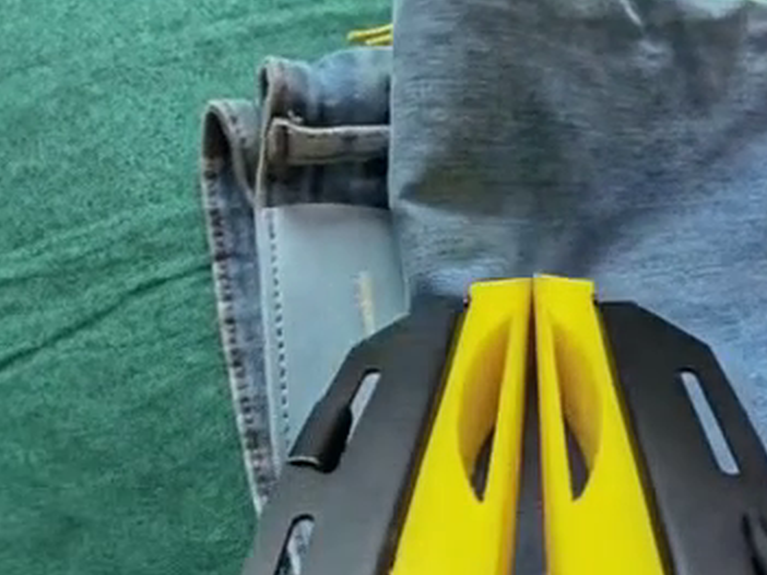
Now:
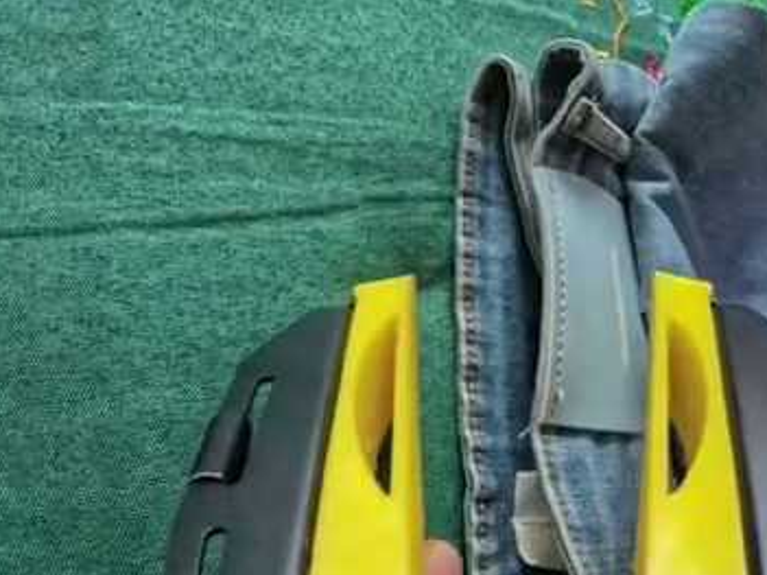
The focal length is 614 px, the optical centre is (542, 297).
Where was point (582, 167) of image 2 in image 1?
[315, 190]
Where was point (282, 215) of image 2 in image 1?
[57, 337]
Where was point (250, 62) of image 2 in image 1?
[7, 204]
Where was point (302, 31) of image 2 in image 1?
[44, 154]
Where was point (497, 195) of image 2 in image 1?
[244, 249]
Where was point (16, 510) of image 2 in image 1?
out of view
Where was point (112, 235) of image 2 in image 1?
out of view
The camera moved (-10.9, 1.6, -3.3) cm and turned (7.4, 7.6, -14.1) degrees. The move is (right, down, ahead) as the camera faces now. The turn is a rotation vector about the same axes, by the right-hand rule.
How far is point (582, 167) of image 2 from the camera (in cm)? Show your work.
Match in image 1: (315, 190)
Lens distortion: too large to triangulate
Depth by eye ≈ 22.5 cm
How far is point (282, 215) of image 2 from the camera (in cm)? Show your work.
Match in image 1: (57, 337)
Lens distortion: too large to triangulate
Depth by eye ≈ 18.1 cm
